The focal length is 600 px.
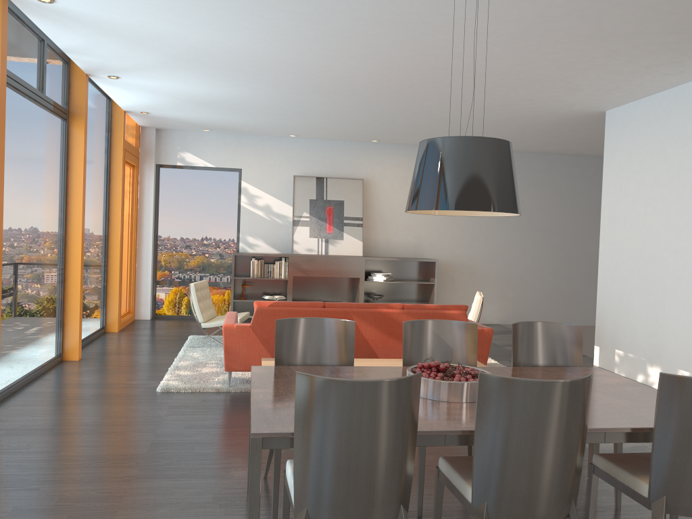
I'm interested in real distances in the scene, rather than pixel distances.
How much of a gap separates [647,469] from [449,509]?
1.08 metres

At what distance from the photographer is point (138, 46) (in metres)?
5.51

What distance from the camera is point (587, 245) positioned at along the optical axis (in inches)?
440

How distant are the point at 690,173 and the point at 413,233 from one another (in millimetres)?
5238

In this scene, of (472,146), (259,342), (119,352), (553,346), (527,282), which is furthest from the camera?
(527,282)

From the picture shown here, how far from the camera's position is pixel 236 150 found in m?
10.1

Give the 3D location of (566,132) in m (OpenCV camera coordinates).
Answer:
(3.25, -1.80, 8.83)

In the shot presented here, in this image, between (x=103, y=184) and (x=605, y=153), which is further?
(x=103, y=184)

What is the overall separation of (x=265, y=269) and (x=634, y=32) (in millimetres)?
6482

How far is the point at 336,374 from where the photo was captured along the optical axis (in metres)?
3.29

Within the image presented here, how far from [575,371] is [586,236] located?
8.24m

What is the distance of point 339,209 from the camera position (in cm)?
1020

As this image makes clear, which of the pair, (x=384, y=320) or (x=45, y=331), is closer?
(x=384, y=320)

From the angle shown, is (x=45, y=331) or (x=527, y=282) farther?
(x=527, y=282)

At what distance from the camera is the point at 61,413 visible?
471cm

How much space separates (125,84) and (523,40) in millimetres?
4512

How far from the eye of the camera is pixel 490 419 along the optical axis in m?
2.27

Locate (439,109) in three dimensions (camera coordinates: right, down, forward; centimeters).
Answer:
(120, -185, 766)

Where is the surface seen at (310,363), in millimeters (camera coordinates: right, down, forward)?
(-214, 662, 3616)

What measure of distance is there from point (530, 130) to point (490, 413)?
7325mm

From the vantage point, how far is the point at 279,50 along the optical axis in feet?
17.9

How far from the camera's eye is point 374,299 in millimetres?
10069

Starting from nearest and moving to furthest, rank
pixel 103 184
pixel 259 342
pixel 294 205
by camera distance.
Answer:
1. pixel 259 342
2. pixel 103 184
3. pixel 294 205
